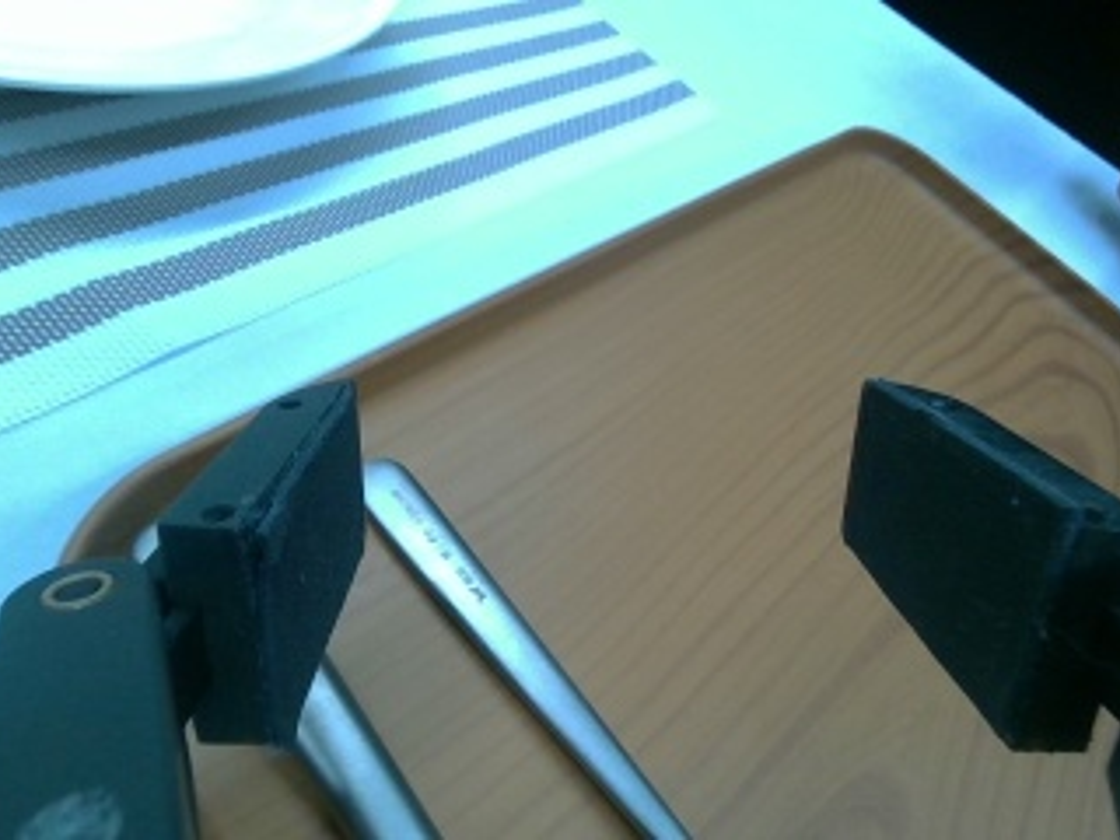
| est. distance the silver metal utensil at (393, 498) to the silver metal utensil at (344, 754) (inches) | 2 |
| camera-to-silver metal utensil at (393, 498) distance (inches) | 6 |
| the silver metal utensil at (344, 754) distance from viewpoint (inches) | 5 |
